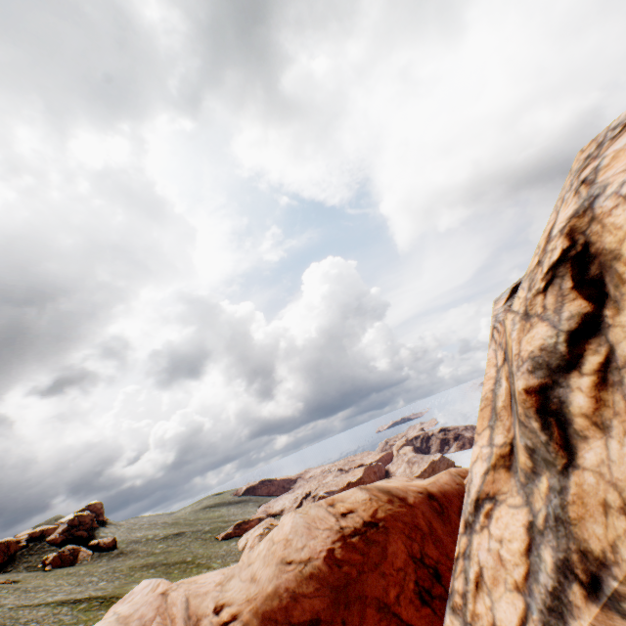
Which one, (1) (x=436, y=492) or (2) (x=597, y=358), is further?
(1) (x=436, y=492)

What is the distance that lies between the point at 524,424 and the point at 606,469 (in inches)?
52.3

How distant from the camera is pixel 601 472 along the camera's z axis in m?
4.28

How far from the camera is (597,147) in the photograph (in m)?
6.22

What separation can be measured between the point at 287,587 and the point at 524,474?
29.3ft

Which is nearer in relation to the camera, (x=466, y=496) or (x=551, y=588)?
(x=551, y=588)

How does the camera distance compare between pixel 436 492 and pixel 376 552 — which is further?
pixel 436 492

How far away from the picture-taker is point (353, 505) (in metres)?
12.5

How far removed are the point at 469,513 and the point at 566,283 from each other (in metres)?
5.02

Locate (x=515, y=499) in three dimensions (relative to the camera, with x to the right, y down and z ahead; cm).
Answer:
(365, 335, 563)

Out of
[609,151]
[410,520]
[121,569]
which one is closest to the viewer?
[609,151]

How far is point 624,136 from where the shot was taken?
531 centimetres

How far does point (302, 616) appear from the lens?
31.1 feet

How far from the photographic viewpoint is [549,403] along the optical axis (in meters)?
5.13

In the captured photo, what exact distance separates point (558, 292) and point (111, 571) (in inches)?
3359

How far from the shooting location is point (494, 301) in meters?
10.5

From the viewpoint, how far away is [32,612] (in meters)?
40.9

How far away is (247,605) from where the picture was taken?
10141mm

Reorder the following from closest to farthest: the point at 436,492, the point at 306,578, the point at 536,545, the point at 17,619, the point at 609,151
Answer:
the point at 536,545 → the point at 609,151 → the point at 306,578 → the point at 436,492 → the point at 17,619

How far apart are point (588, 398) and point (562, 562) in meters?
2.33

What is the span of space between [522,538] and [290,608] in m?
8.13

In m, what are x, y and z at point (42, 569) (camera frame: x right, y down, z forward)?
(-53.84, 51.12, 62.31)

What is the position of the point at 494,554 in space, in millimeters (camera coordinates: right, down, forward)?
(3268, 4342, 5637)
